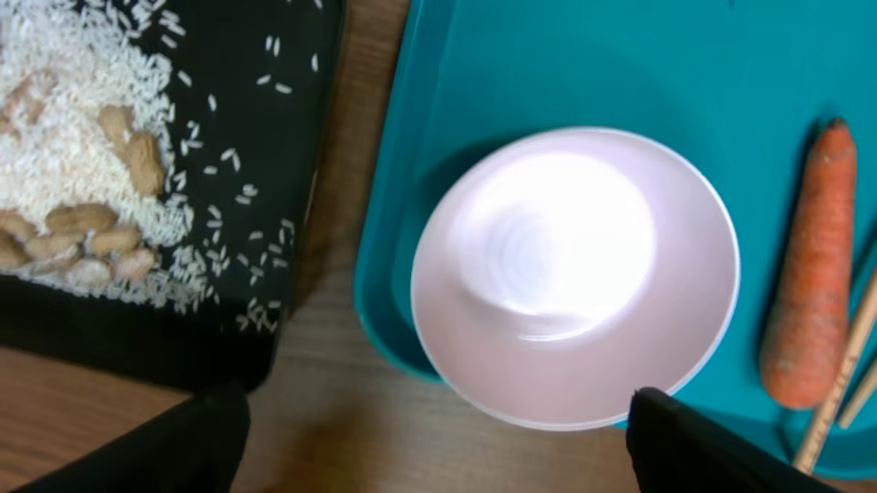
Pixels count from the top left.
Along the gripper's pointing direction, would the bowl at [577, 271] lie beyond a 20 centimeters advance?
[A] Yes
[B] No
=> B
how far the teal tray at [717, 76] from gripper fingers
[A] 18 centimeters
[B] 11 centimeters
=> A
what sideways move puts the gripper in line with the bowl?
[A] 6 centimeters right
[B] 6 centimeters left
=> A
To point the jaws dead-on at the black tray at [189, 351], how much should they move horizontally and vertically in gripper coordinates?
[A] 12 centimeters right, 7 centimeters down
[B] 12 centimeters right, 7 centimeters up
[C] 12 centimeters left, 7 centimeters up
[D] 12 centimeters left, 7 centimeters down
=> D
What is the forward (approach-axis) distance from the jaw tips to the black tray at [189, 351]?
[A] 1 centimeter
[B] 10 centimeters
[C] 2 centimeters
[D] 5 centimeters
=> B
